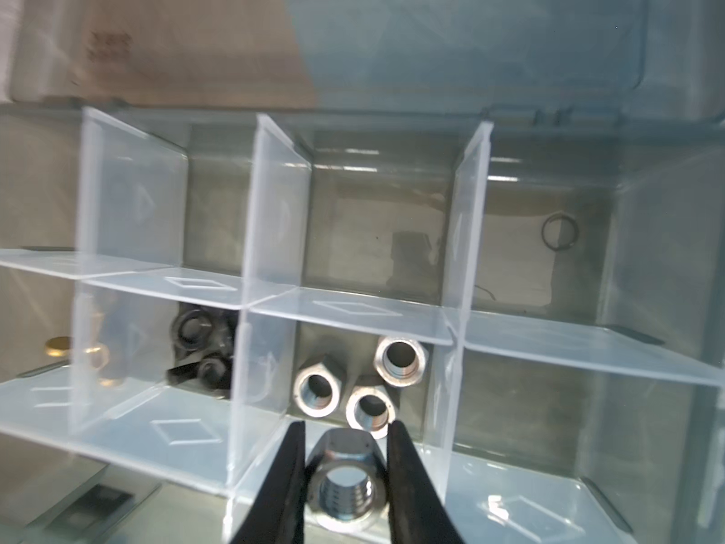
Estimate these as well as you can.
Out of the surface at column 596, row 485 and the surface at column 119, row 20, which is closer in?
surface at column 596, row 485
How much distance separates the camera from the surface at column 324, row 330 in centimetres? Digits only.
16.0
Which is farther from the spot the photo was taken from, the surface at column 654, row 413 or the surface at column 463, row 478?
surface at column 463, row 478
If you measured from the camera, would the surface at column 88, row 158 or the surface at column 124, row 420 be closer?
surface at column 88, row 158
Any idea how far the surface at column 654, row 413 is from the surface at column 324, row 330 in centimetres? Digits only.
13.2
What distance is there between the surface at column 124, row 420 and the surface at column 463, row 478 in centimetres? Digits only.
15.3
